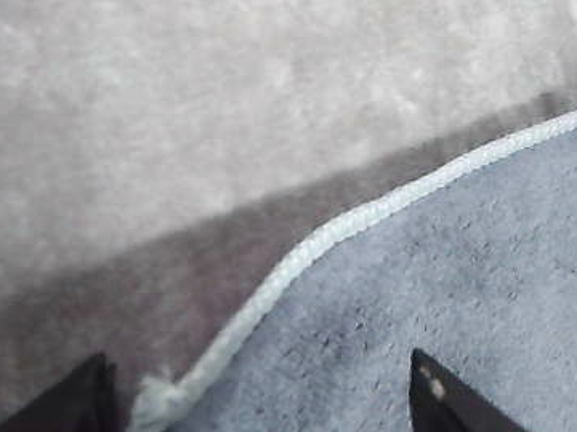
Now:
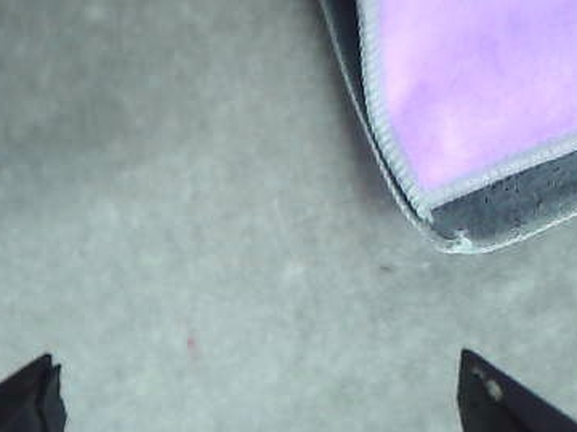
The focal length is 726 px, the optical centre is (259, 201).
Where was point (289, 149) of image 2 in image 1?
out of view
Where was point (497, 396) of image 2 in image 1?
on the gripper
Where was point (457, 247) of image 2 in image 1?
out of view
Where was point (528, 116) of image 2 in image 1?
out of view
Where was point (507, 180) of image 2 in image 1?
out of view
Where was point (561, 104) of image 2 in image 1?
out of view
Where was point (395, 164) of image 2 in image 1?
out of view
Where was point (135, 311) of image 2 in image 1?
out of view
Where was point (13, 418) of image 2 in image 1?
on the gripper
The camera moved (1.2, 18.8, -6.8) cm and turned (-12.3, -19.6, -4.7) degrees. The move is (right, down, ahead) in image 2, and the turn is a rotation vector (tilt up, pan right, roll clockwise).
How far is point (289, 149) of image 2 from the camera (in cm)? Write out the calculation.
In image 1: out of view, so can't triangulate
Depth ≈ 22.7 cm
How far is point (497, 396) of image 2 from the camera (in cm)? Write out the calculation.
In image 1: it moves with the camera, so can't triangulate
Depth ≈ 10.9 cm
